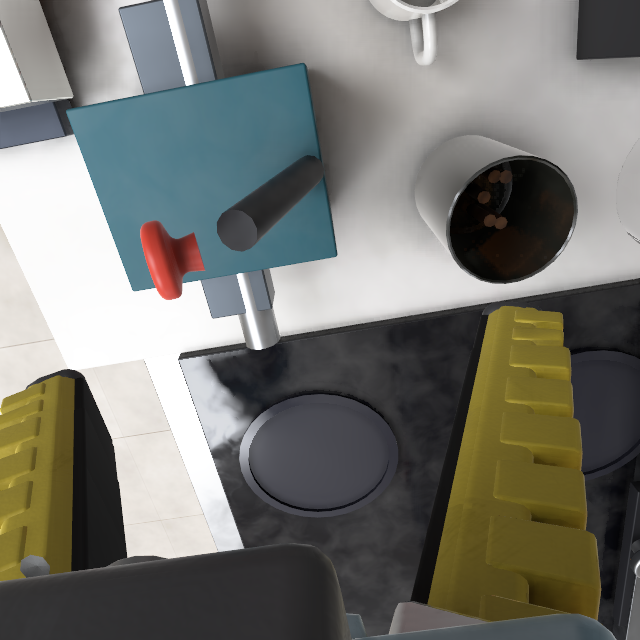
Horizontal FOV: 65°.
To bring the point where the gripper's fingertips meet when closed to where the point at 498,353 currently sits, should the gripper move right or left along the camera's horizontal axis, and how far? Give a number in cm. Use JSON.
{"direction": "right", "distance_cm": 4.8}

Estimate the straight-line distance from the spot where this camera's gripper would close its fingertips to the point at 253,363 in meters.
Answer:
0.466

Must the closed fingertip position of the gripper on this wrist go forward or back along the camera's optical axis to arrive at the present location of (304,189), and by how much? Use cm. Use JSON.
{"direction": "forward", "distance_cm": 18.0}

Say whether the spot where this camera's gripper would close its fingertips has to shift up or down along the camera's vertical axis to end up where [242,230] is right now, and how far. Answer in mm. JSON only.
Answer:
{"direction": "up", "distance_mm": 61}

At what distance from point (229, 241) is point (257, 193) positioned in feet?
0.117

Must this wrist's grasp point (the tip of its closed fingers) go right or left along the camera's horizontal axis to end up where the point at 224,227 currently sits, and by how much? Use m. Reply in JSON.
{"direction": "left", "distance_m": 0.038}

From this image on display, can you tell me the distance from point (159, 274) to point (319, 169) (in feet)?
0.596

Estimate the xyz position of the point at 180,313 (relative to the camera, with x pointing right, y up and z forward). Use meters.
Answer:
(-0.162, 0.008, 0.583)

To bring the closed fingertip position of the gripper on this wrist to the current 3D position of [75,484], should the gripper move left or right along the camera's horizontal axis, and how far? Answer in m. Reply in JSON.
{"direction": "left", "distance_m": 0.038}

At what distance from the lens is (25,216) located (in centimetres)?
53.0

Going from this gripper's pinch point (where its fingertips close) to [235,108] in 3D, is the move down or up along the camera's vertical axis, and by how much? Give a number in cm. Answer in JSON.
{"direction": "up", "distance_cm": 16.4}

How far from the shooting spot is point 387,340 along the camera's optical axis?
58.9cm

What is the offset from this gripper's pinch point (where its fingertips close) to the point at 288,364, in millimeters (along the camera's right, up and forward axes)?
(-29, -37, 460)

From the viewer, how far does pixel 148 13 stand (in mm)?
369

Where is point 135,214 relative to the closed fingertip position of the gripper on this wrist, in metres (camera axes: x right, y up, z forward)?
(-0.131, 0.097, 0.238)

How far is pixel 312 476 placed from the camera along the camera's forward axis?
0.678 m

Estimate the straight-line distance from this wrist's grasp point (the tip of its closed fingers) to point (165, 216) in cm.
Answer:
28.0

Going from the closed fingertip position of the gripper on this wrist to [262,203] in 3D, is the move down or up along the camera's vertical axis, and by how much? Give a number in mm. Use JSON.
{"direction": "up", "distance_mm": 78}

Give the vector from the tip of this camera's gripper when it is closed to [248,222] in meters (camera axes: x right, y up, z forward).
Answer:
(-0.026, 0.065, 0.104)

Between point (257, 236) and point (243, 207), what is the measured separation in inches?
0.63
